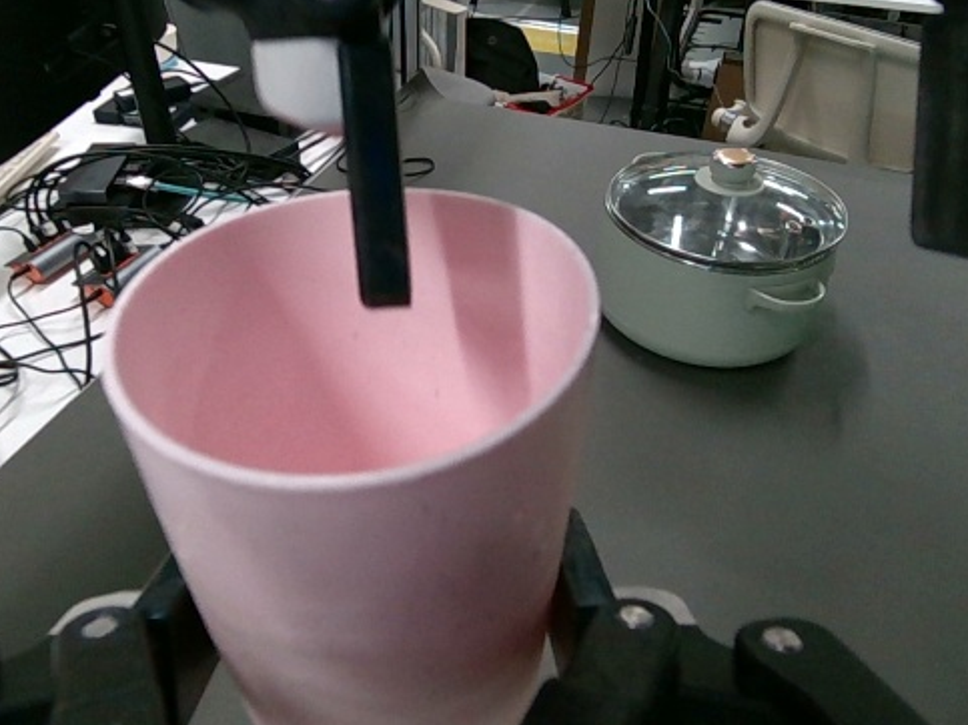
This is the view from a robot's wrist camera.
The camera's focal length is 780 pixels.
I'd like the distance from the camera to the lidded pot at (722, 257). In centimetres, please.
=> It's roughly 72.5 cm from the lens.
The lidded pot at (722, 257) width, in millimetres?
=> I'd say 222 mm.
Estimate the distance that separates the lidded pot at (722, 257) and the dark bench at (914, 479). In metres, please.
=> Looks like 0.261 m.
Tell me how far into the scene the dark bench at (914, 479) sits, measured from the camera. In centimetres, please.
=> It's 69.3 cm away.
